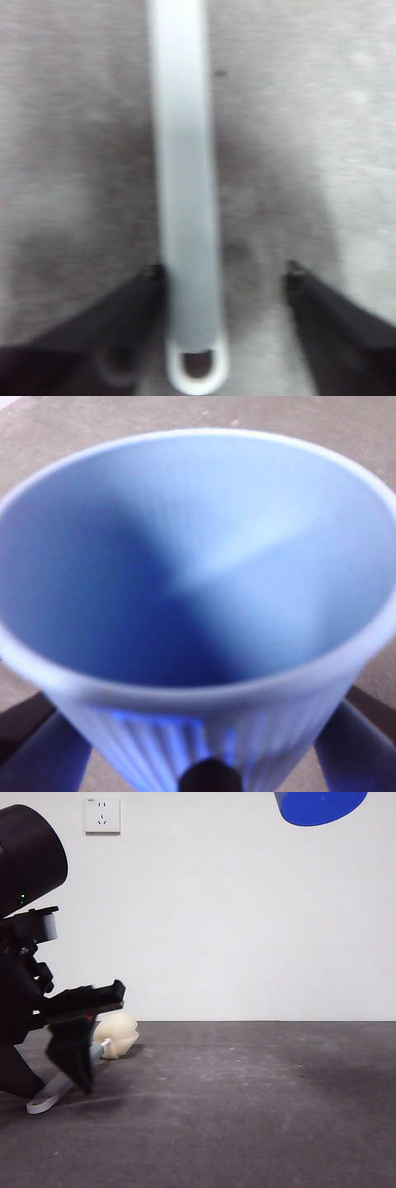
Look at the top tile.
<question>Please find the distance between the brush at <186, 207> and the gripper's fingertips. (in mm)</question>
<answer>about 28 mm</answer>
